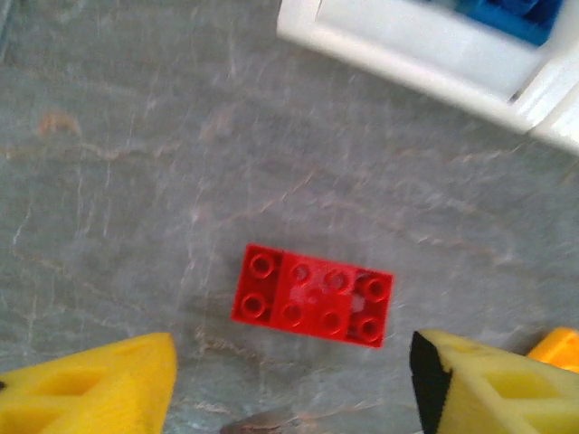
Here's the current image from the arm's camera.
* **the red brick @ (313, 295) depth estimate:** 14.5 cm.
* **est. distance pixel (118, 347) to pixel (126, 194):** 9.9 cm.
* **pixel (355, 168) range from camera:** 17.4 cm.
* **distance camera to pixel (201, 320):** 16.0 cm.
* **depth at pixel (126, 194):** 16.5 cm.
